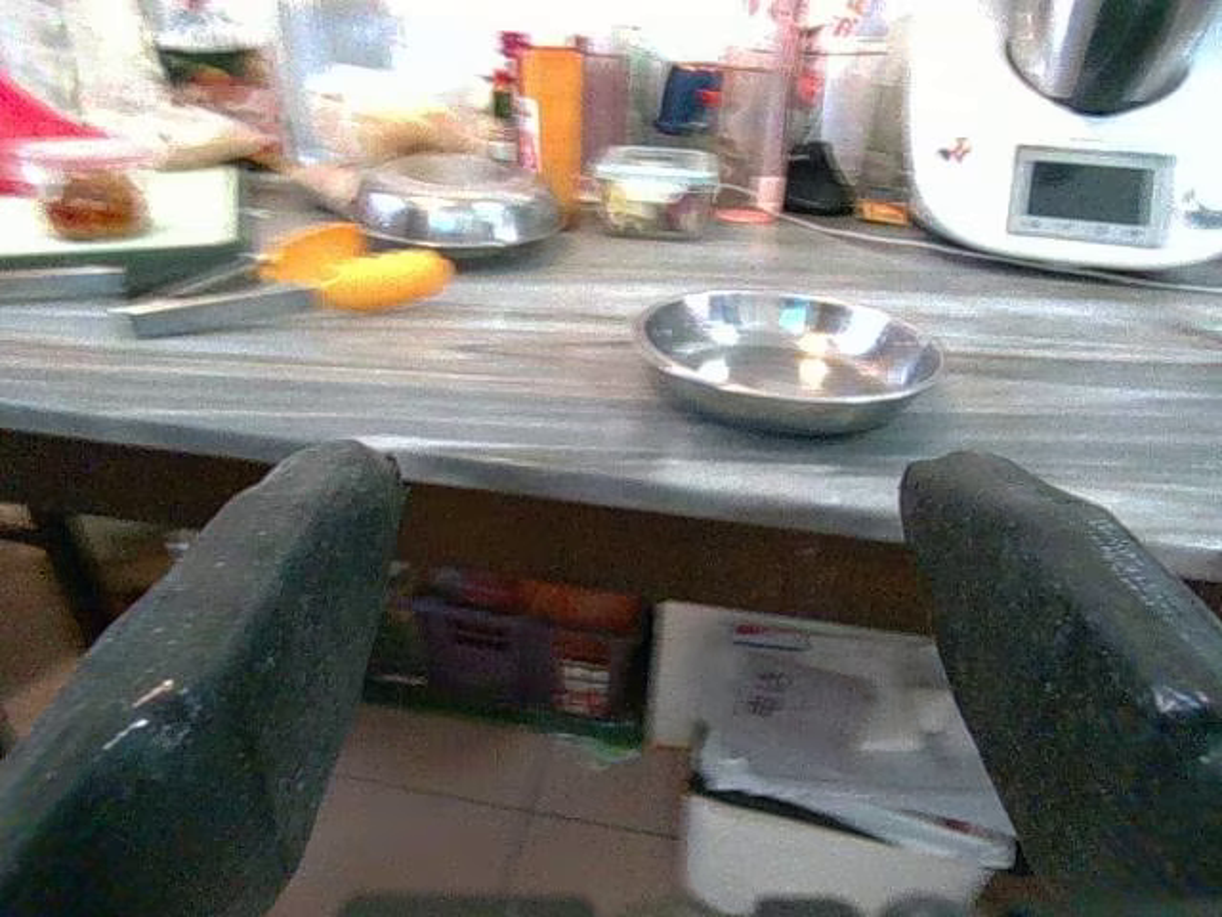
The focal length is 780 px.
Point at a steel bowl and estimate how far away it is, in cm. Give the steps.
Location: (464, 205)
Endpoints: (354, 205), (556, 205)
Span in pixels = 556 - 354 = 202 px
Actual span ≈ 15.7 cm
Distance = focal length * actual span / span in pixels = 780 * 15.7 / 202 = 60.6 cm
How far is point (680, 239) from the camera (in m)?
0.706
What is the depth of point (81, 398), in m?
0.383
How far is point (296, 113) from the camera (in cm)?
93.0
